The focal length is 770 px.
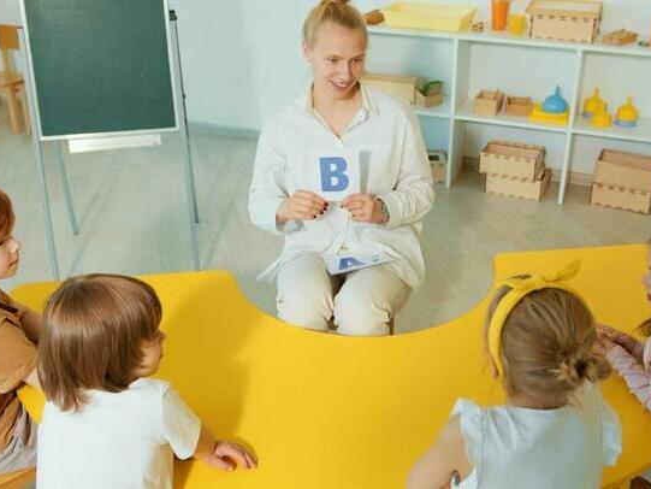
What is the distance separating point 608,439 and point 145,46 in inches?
93.0

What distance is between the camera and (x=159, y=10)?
9.97ft

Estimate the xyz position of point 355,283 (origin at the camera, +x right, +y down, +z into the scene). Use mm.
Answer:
(82, 107, 2120)

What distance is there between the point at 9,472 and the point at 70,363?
53 cm

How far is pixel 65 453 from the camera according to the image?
1395 mm

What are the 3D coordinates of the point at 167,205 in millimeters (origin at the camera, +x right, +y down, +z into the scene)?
(-827, -205, 4076)

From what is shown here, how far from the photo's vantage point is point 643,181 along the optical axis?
3.83 meters

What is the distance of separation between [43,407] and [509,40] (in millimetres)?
2944

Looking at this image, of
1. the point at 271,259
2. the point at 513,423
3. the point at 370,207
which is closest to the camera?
the point at 513,423

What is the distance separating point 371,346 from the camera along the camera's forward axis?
174 cm

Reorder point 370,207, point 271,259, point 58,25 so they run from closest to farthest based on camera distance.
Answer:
point 370,207
point 58,25
point 271,259

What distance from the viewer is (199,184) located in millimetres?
4313

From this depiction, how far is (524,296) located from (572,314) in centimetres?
8

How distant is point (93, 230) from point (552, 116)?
93.6 inches

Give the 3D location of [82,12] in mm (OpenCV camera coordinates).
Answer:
(-922, -878, 2948)

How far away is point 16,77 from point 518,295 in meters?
4.59

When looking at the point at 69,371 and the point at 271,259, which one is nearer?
the point at 69,371

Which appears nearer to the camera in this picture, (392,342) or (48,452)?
(48,452)

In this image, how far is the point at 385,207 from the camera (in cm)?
218

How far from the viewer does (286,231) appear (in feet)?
7.50

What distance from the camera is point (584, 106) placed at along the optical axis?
403 centimetres

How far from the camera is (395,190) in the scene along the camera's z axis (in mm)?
2277

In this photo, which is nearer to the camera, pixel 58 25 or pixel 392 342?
pixel 392 342
